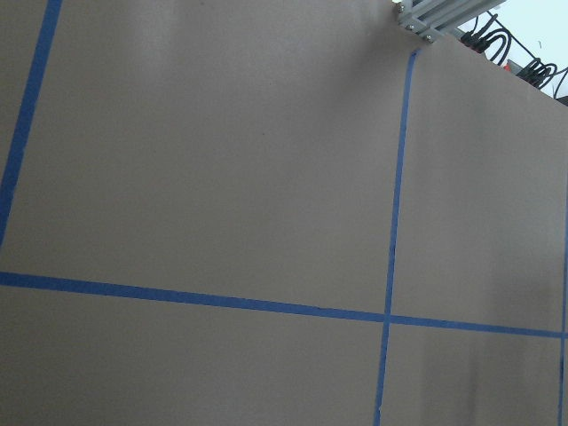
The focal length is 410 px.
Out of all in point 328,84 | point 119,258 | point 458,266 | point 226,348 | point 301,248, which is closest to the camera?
point 119,258

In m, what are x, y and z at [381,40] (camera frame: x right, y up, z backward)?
(0.121, 0.220, -0.518)

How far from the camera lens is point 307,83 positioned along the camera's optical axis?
1.506ft

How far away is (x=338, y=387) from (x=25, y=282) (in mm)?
322

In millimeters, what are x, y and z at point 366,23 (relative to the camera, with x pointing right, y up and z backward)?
(100, 236, -508)

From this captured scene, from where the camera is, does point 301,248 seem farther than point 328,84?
No

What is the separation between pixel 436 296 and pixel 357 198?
0.578ft

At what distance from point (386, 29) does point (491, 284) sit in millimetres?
381

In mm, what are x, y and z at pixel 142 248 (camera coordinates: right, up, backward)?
(-124, -29, -361)

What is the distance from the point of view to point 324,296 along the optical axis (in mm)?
451

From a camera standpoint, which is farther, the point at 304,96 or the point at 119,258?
the point at 304,96

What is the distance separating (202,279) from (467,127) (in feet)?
1.431

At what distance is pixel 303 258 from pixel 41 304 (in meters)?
0.243

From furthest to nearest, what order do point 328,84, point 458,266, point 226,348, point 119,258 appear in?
point 458,266
point 328,84
point 226,348
point 119,258

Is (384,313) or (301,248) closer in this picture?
(301,248)

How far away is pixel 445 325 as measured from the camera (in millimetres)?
541

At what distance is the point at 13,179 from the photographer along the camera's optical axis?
318 millimetres

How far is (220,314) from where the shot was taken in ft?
1.287

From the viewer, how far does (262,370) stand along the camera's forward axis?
1.341 feet

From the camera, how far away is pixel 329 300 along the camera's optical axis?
454 millimetres

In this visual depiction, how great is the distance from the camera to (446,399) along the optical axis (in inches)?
20.93

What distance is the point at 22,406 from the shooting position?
311 millimetres

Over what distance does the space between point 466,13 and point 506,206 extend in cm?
28.7
